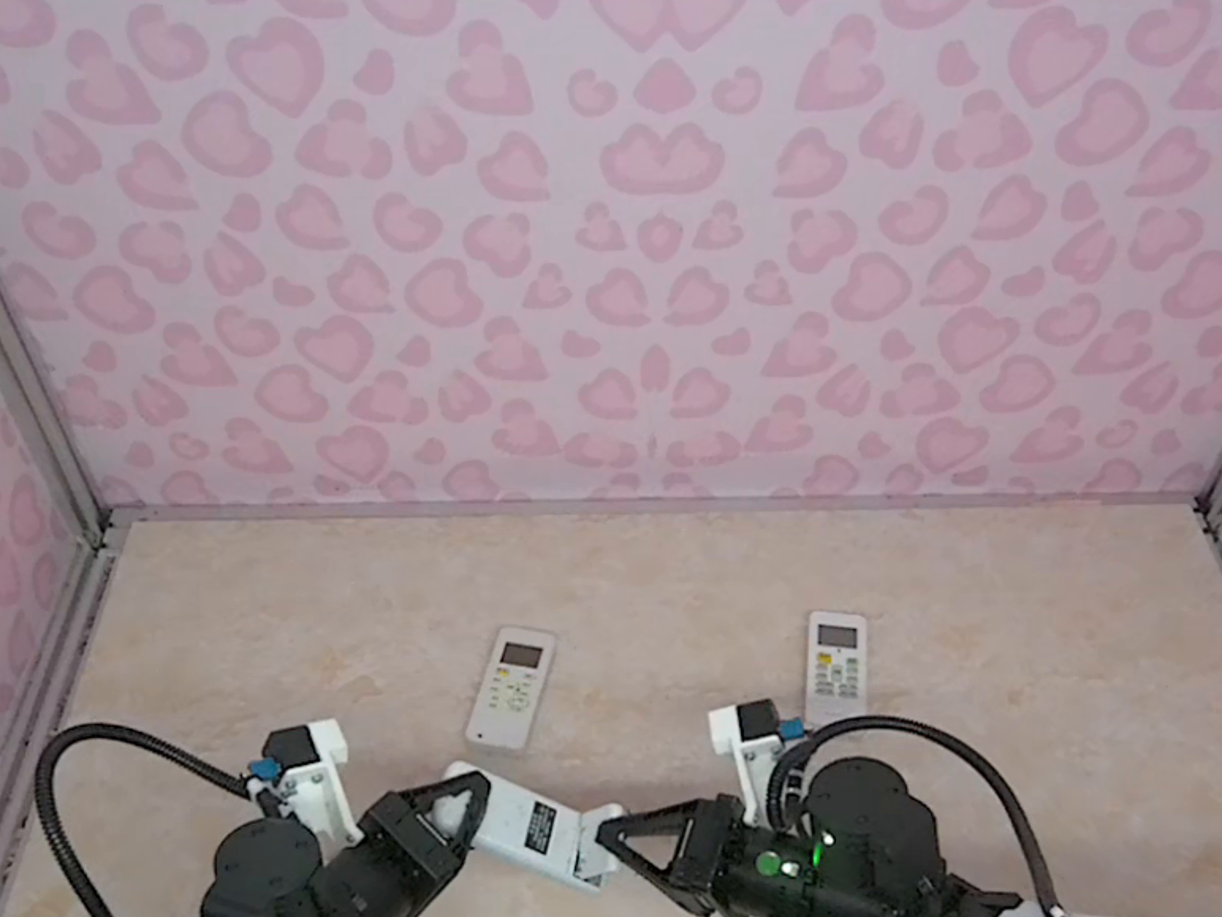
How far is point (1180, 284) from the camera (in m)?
1.07
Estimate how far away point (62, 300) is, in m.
1.06
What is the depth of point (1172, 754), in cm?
104.8
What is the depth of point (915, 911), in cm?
67.9
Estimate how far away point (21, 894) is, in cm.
96.2
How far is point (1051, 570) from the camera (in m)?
1.19
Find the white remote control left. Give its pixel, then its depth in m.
(513, 684), 1.068 m
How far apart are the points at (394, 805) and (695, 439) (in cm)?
59.8
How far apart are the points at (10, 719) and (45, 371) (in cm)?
33.0
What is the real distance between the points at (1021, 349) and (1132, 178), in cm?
17.8
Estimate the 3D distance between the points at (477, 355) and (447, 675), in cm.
30.4
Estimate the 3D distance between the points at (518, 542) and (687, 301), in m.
0.29
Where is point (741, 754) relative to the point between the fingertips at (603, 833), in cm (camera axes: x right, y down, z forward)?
9.2, -5.7, -2.1
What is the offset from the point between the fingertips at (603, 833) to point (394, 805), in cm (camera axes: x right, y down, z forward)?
-13.1, -3.2, -7.6
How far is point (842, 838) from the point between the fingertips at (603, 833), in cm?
20.3
